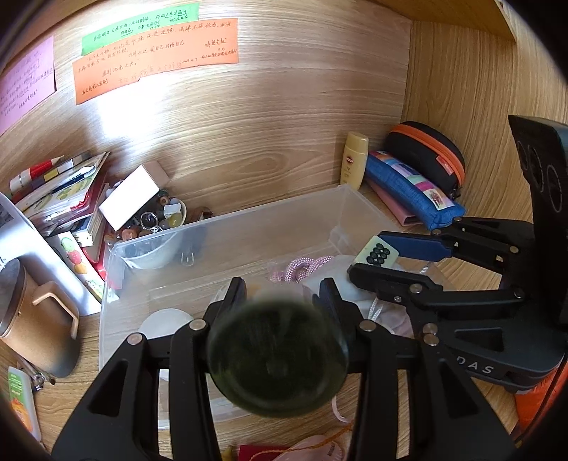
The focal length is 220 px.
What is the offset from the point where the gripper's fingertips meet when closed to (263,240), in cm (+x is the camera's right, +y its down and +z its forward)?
(-2.2, -2.3, 10.1)

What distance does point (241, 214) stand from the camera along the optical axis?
0.197 m

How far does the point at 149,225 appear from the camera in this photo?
0.200 metres

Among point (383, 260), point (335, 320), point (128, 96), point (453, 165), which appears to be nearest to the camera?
point (335, 320)

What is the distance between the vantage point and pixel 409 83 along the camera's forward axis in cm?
29.5

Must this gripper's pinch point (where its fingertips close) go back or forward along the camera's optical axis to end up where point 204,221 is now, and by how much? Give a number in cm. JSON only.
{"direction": "forward", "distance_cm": 5.8}

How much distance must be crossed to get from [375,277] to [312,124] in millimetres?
260

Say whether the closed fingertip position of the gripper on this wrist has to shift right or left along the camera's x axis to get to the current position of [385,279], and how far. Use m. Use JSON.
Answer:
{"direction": "right", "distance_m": 0.060}

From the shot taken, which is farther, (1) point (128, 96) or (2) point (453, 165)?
(2) point (453, 165)

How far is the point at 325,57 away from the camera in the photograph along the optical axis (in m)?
0.236

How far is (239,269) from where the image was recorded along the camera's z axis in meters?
0.239

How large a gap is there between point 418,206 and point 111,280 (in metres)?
0.355

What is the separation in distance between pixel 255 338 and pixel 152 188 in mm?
188

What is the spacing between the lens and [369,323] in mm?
77

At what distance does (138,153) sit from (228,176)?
0.131m

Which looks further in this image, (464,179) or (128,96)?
(464,179)

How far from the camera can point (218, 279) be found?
229 mm

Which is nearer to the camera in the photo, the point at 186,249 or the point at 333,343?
the point at 333,343

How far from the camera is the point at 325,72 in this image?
0.825 ft

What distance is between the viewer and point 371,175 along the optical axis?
328mm

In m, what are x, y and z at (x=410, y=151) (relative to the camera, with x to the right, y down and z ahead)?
(0.203, -0.126, 0.293)

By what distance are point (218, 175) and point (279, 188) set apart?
102mm

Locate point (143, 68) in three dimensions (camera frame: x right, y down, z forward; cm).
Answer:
(-15.8, -18.1, 15.6)

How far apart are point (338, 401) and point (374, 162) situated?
329mm

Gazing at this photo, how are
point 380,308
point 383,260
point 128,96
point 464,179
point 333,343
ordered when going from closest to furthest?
1. point 333,343
2. point 380,308
3. point 383,260
4. point 128,96
5. point 464,179

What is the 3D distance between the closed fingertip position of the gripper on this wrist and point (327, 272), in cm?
4.0

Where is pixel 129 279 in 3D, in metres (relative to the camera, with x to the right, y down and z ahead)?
(-0.156, 0.051, 0.175)
